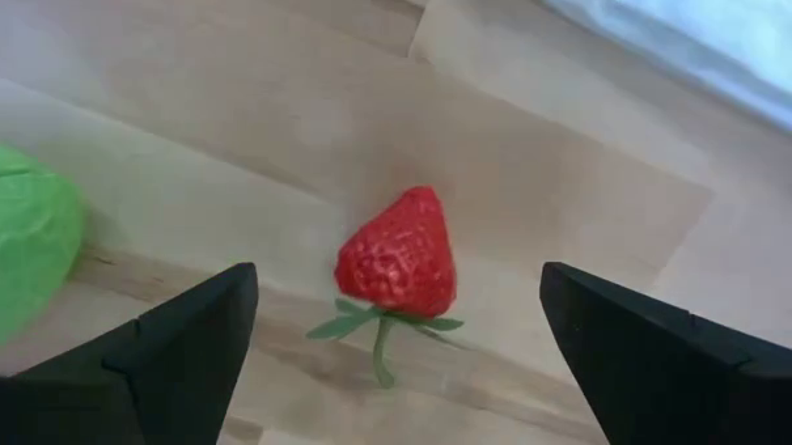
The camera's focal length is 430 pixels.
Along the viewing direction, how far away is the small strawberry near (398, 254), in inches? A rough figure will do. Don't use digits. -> four inches
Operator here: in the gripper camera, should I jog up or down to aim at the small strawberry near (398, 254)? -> up
